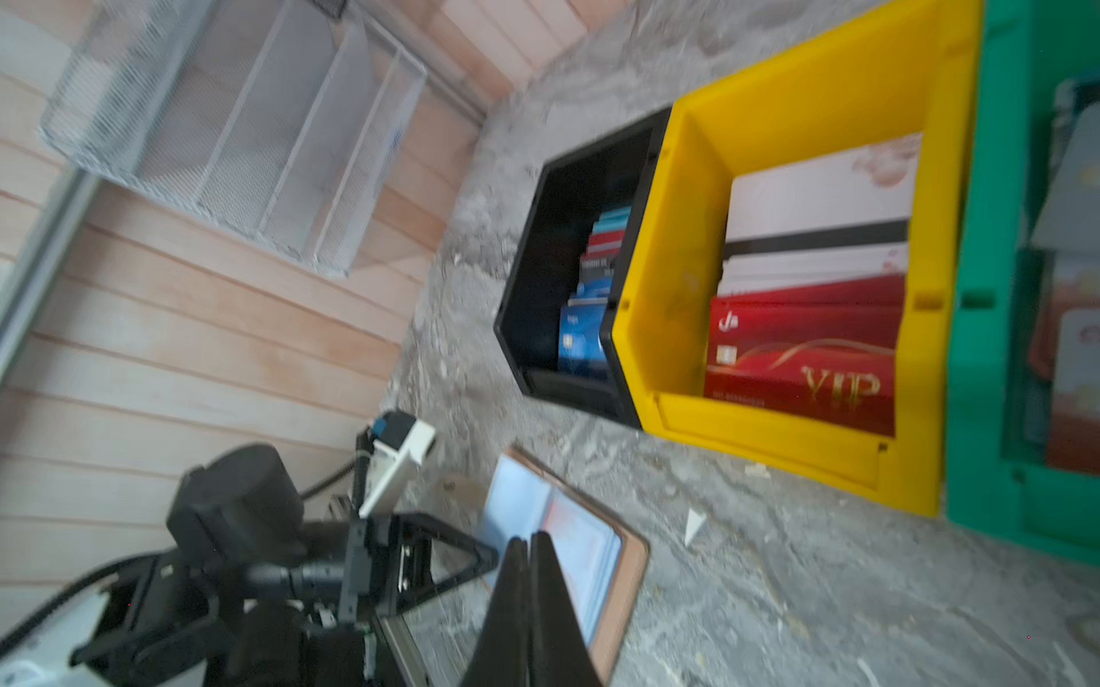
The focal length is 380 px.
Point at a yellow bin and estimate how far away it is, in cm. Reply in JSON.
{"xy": [876, 82], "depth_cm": 17.3}
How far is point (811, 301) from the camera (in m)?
0.198
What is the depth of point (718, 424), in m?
0.193
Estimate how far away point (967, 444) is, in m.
0.118
